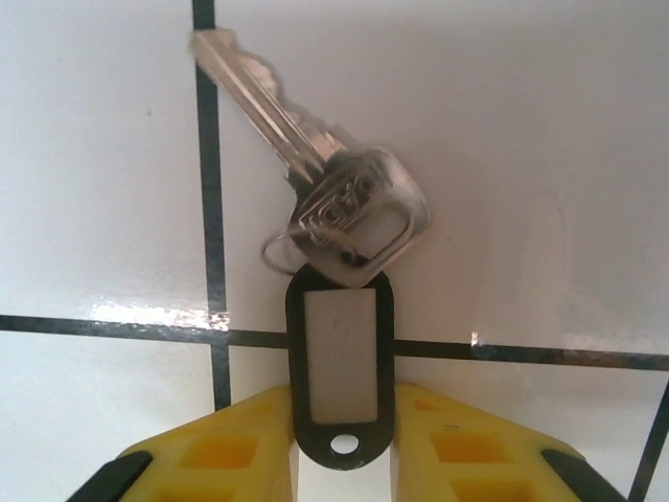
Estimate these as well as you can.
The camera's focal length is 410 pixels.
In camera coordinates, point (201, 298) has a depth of 8.7 centimetres.
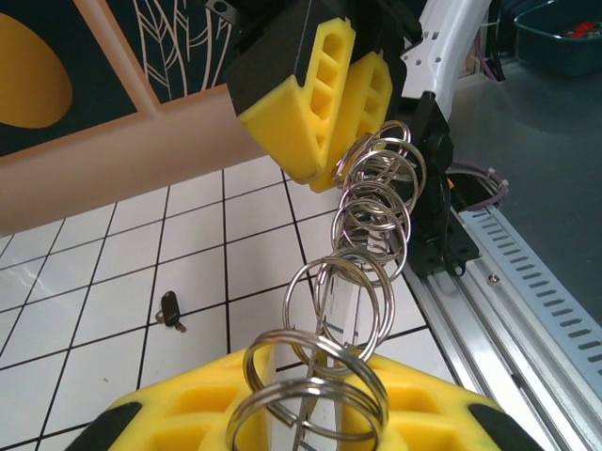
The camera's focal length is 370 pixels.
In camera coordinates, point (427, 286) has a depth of 39.1 centimetres.
